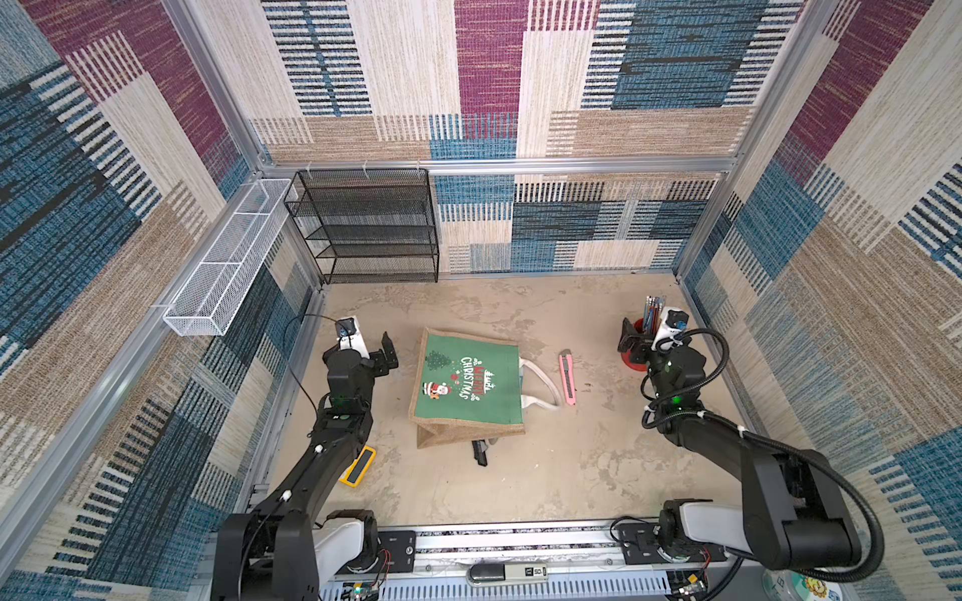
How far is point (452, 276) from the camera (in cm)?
126.5
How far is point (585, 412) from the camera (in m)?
0.936
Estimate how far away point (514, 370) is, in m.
0.922
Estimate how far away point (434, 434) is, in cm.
81.8
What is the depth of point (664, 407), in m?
0.695
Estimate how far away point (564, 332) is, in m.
1.109
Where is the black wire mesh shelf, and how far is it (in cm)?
(346, 224), 113.0 cm
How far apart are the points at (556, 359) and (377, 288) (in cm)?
59.6
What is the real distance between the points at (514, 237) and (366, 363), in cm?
67.8
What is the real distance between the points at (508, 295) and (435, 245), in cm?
27.0
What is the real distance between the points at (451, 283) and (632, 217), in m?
0.578
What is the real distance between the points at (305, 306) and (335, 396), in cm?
67.6
